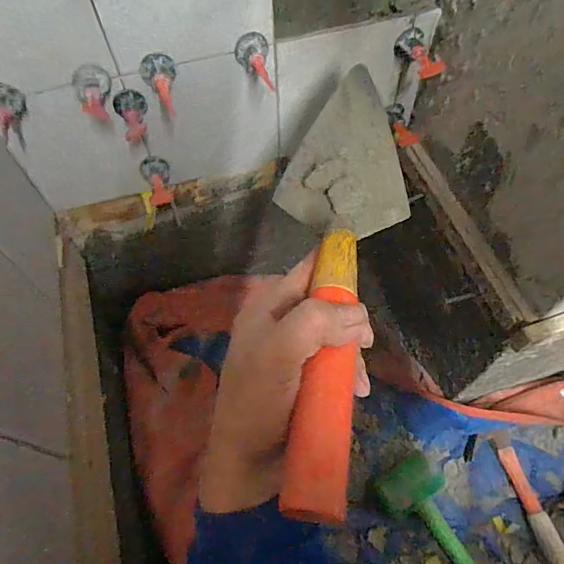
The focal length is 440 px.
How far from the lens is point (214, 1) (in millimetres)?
381

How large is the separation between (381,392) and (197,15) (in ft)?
2.04

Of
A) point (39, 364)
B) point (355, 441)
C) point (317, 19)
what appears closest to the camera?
point (39, 364)

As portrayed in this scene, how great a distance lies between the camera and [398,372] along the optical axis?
765 mm

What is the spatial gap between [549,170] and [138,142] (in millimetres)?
402

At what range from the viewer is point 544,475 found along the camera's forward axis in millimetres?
698

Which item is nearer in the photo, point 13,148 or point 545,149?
point 545,149

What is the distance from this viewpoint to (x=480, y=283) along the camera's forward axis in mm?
477

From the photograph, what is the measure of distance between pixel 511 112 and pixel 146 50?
34.0cm

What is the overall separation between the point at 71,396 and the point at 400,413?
21.10 inches

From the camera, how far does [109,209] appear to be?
0.55 metres

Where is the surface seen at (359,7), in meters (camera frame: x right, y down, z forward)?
(0.078, -0.277, 0.442)

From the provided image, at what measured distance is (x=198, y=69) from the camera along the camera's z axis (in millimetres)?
429

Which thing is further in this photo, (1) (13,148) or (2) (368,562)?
(2) (368,562)

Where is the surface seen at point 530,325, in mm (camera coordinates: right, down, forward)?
(247, 43, 435)

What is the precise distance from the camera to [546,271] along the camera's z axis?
1.353ft

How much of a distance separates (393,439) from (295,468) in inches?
23.25

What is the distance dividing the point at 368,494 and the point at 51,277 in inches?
22.71

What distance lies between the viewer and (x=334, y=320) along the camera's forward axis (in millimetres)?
224

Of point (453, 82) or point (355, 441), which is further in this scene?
point (355, 441)

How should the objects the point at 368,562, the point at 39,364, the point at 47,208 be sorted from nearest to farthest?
1. the point at 39,364
2. the point at 47,208
3. the point at 368,562

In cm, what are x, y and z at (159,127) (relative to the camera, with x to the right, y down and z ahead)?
(-12.9, -16.3, 46.2)

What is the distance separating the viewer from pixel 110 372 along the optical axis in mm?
646
